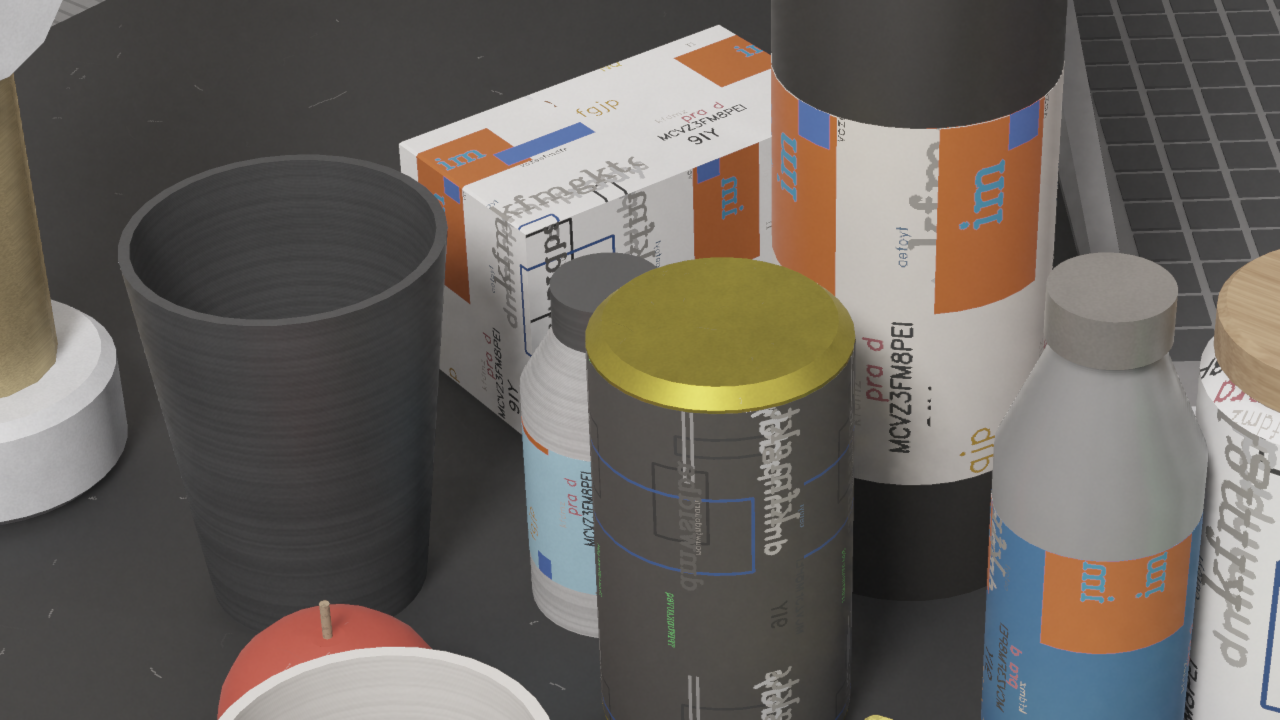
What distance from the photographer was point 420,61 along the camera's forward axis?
1100 millimetres

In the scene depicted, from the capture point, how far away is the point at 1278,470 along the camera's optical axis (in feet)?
2.27

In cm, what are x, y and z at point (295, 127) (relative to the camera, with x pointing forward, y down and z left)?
(106.1, -8.3, 12.3)

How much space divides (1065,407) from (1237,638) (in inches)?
3.32

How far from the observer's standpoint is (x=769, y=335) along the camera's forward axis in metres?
0.72

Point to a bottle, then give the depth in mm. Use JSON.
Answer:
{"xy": [1096, 509], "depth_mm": 687}

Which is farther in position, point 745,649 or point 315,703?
point 745,649

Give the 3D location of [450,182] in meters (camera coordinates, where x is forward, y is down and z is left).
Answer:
(0.877, -0.052, 0.056)

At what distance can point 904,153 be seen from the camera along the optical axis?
0.75m

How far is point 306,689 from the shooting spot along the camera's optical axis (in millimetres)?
662

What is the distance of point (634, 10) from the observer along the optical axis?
3.706ft

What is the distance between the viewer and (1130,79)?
104.6 centimetres

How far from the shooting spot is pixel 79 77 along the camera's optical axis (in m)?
1.10

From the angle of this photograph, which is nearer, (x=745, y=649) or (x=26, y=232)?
(x=745, y=649)

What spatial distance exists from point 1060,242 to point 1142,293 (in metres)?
0.30

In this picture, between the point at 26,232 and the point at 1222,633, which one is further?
the point at 26,232

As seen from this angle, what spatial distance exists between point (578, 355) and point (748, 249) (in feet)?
0.47

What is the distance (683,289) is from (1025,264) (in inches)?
3.94
